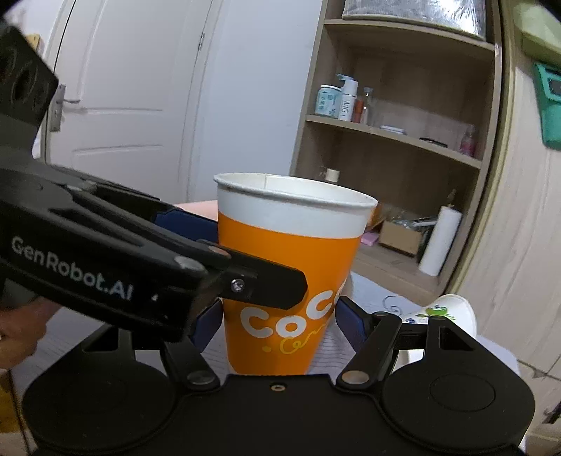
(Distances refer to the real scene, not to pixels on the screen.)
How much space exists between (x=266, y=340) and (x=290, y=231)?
62mm

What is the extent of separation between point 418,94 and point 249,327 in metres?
0.893

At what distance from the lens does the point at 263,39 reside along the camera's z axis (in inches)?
39.30

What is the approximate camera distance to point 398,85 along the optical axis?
690 mm

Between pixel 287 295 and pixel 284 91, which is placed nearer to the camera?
pixel 287 295

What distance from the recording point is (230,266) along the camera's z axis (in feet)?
0.274

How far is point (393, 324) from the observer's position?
0.274 feet

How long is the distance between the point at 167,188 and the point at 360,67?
1.149 meters

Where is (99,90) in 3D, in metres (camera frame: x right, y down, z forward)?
(-0.772, -0.664, 0.797)

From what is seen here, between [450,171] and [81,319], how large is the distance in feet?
3.020

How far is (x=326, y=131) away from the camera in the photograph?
75.6cm

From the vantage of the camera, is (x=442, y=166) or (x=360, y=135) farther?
(x=360, y=135)

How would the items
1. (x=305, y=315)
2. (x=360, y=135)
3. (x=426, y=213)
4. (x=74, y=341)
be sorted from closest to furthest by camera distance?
(x=305, y=315)
(x=74, y=341)
(x=426, y=213)
(x=360, y=135)

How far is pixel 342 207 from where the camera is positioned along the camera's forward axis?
95 millimetres

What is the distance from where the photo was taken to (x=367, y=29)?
494 mm

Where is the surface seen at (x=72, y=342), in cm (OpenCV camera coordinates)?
(-16.5, 8.1, 15.1)

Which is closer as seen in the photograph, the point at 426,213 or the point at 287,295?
the point at 287,295

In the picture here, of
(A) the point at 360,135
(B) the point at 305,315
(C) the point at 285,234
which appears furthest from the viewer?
(A) the point at 360,135

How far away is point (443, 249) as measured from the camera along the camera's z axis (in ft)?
1.846

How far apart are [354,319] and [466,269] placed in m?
0.503

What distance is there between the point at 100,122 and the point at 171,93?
413mm

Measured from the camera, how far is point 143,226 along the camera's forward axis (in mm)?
69

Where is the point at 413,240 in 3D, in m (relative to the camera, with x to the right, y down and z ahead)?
(0.383, -0.007, 0.657)
